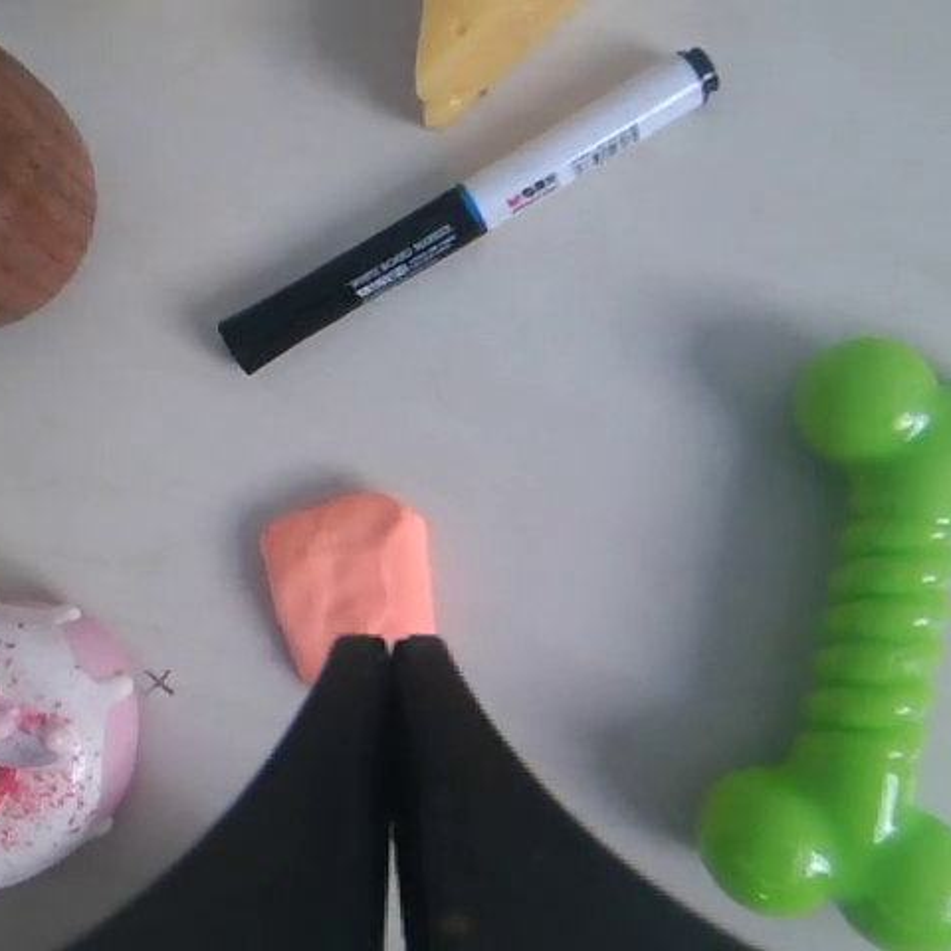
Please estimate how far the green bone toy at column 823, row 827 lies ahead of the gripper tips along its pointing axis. About 2.7 in
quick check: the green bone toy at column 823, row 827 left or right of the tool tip Right
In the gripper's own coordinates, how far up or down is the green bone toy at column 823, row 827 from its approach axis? 3.2 in down
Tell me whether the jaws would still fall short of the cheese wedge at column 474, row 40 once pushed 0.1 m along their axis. Yes
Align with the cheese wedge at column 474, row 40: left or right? Right
